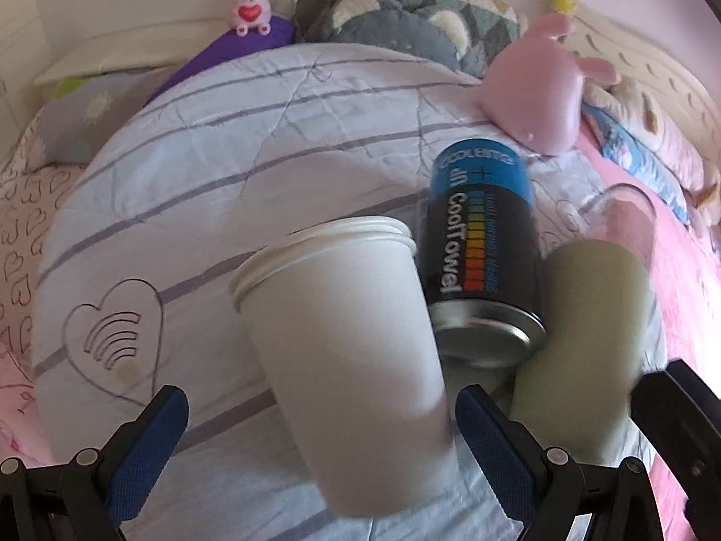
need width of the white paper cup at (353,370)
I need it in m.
Looks like 0.056 m.

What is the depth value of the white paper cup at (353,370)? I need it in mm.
Looks like 90 mm.

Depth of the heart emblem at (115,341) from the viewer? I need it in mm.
137 mm or so.

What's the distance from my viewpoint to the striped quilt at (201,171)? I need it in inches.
Roughly 7.4 in from the viewpoint.

